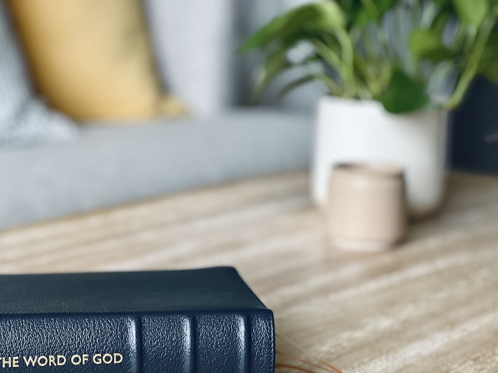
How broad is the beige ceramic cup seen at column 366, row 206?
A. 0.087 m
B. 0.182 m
A
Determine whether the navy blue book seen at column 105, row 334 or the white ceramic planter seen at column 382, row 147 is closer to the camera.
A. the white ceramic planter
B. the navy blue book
B
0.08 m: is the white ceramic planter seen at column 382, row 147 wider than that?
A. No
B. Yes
B
